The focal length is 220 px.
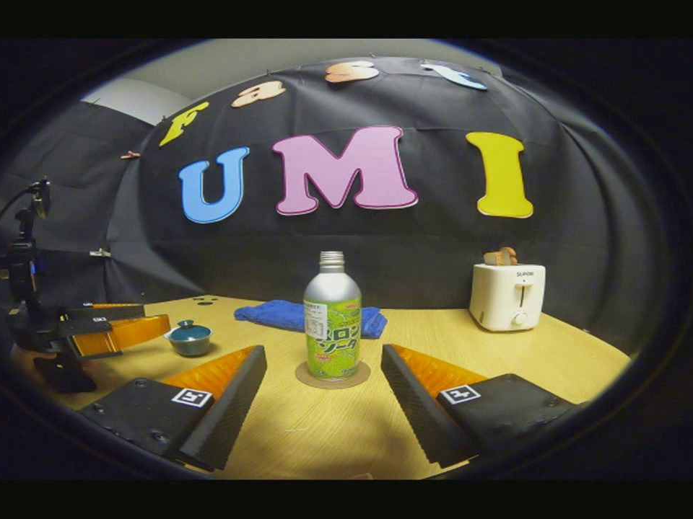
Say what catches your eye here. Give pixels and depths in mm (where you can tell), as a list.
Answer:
- metal water bottle (332, 318)
- white toaster (508, 295)
- teacup (189, 339): 245 mm
- round cork coaster (362, 376): 250 mm

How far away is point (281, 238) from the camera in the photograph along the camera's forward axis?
0.592m

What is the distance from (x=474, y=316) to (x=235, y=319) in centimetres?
59.4

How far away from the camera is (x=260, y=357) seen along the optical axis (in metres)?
0.124

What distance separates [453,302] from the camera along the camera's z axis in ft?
1.816

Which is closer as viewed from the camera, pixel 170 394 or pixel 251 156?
pixel 170 394

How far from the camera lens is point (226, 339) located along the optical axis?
34.7 centimetres

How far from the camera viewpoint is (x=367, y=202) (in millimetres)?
540

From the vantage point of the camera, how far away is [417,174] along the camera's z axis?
20.02 inches

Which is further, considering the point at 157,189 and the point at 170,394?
the point at 157,189

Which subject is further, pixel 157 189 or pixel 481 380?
pixel 157 189

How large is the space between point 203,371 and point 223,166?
2.365 ft

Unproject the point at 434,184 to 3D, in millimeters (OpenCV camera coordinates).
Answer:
(239, -229, 507)

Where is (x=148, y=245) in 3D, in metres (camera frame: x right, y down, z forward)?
(-0.665, -0.077, 0.499)

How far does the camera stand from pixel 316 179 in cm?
54.5

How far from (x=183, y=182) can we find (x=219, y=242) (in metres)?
0.302

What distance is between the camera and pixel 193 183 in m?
0.563

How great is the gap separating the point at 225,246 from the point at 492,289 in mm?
746
